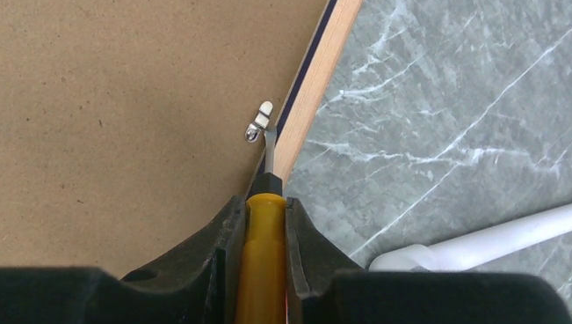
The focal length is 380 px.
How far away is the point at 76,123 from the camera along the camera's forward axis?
0.508 ft

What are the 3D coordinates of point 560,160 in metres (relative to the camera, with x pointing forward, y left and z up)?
(0.389, -0.279, 0.001)

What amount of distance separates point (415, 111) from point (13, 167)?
23.5 cm

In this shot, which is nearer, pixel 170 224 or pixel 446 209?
pixel 170 224

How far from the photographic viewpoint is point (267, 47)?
19.1cm

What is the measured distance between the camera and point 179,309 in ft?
0.160

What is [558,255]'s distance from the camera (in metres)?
0.435

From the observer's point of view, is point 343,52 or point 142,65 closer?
point 142,65

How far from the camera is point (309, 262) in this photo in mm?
83

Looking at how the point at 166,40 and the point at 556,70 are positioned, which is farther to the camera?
the point at 556,70

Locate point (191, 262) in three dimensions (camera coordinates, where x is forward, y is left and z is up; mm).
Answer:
(82, 21, -22)

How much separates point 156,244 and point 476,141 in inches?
10.19

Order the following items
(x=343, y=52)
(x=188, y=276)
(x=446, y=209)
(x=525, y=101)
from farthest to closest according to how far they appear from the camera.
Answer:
(x=525, y=101) → (x=446, y=209) → (x=343, y=52) → (x=188, y=276)

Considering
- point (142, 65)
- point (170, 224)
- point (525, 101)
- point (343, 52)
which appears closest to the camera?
point (142, 65)

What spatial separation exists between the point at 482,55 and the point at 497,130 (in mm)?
70

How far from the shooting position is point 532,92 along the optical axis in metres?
0.337

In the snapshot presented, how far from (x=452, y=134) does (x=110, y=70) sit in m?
0.244

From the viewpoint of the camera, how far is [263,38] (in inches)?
7.44

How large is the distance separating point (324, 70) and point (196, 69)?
66mm

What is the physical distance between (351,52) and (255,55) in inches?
2.72

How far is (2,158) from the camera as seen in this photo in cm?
14.4

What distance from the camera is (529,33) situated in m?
0.317

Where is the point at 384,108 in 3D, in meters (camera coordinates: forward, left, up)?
(0.253, -0.065, 0.035)
